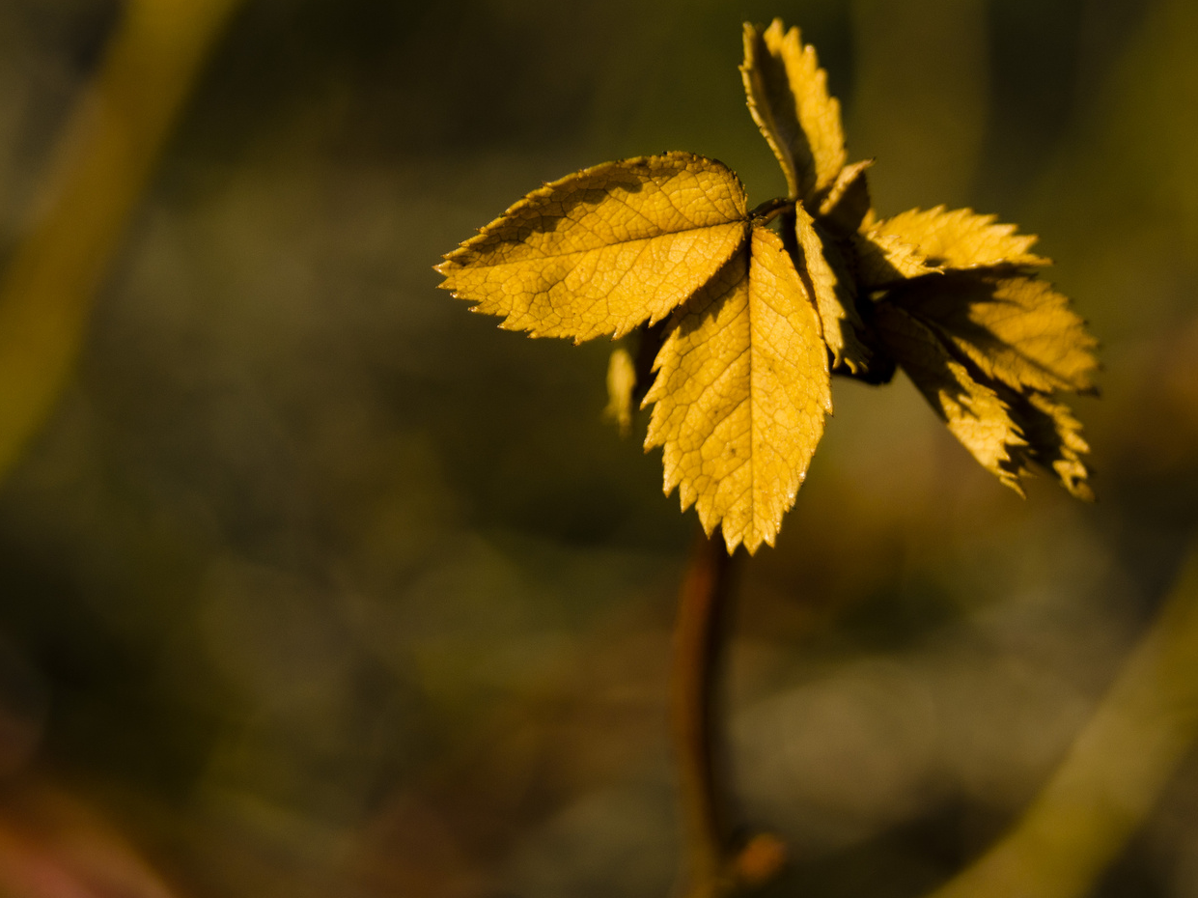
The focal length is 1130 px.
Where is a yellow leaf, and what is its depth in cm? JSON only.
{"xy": [741, 395], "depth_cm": 8.0}
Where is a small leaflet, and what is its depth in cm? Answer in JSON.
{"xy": [794, 106], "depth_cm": 8.8}
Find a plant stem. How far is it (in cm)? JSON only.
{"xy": [700, 715], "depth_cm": 9.8}
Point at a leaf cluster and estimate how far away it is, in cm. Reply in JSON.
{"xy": [782, 305], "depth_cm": 7.9}
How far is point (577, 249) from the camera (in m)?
0.082
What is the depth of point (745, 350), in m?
0.081
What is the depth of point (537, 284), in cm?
8.1
